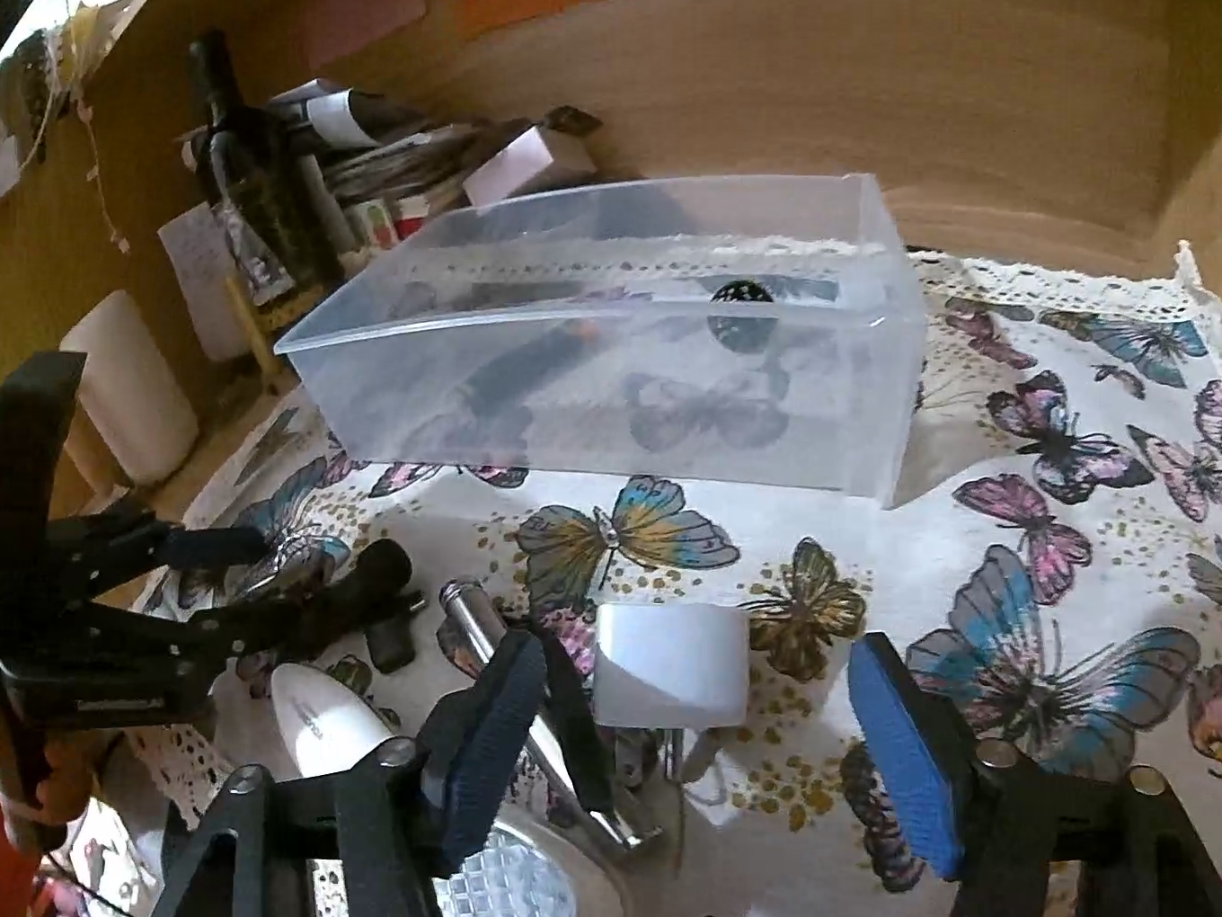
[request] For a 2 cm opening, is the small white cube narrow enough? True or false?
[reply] false
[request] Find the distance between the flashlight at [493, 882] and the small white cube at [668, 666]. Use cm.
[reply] 6.3 cm
